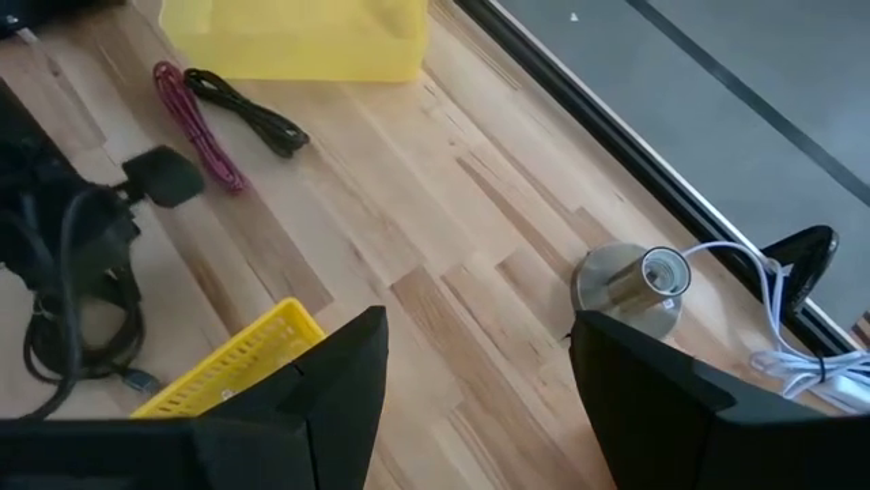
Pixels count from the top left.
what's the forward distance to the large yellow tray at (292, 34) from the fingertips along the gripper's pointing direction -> ~38.4 cm
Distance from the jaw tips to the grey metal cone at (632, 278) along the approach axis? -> ~23.6 cm
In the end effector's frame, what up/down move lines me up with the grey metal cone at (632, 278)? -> 9.5 cm down
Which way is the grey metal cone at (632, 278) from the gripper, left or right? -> Right
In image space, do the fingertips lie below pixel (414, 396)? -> No
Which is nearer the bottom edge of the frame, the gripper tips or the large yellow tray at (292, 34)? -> The gripper tips
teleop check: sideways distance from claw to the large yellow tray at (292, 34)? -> 15.9 cm to the left
